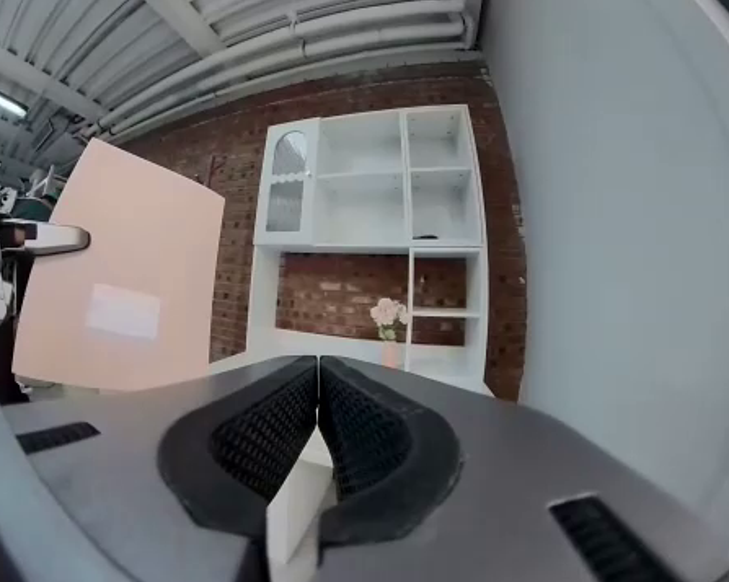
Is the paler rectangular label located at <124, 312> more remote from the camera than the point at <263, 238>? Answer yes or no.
no

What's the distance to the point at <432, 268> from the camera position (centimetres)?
125.7 cm

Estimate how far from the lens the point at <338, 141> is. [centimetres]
117.8 cm

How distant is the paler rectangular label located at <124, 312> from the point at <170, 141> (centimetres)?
239.9 cm

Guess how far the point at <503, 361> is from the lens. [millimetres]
1234 mm

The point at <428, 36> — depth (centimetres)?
94.7 cm

